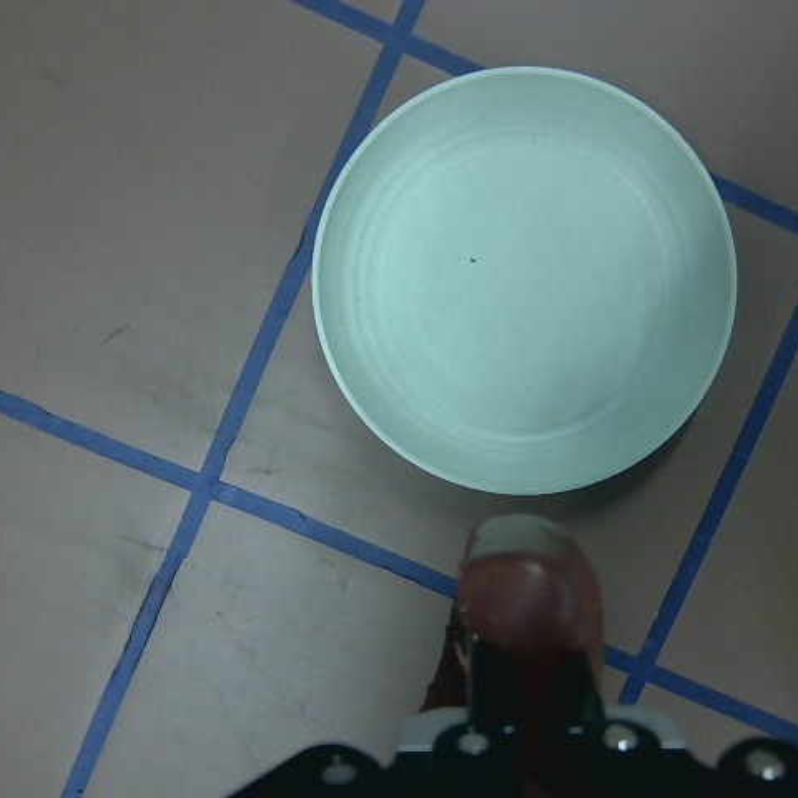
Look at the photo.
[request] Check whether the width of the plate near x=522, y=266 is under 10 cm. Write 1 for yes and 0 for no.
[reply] 0
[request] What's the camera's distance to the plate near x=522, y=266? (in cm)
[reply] 38.0 cm
